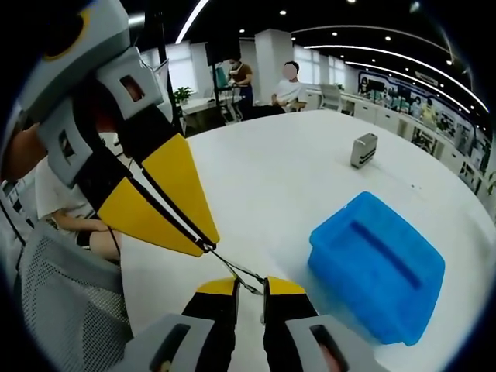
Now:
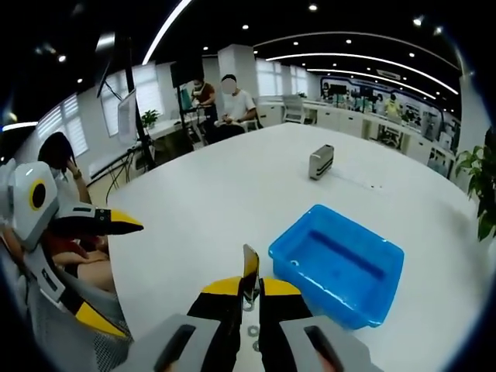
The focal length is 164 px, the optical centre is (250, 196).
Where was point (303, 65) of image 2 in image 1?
[341, 57]
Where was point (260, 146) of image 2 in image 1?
[298, 127]
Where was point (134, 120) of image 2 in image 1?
[166, 90]
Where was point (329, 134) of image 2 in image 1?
[370, 126]
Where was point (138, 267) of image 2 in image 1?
hidden
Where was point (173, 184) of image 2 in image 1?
[203, 154]
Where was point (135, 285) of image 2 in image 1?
[143, 258]
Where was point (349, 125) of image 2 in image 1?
[386, 123]
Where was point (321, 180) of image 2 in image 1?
[362, 169]
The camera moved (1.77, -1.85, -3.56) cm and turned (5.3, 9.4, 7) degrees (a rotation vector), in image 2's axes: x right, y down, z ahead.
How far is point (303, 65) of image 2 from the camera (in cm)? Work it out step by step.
Match in image 1: (341, 57)
Lens distortion: too large to triangulate
Depth by eye ≈ 402.8 cm
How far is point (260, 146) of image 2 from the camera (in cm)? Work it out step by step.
Match in image 1: (298, 127)
Lens distortion: too large to triangulate
Depth by eye ≈ 64.7 cm
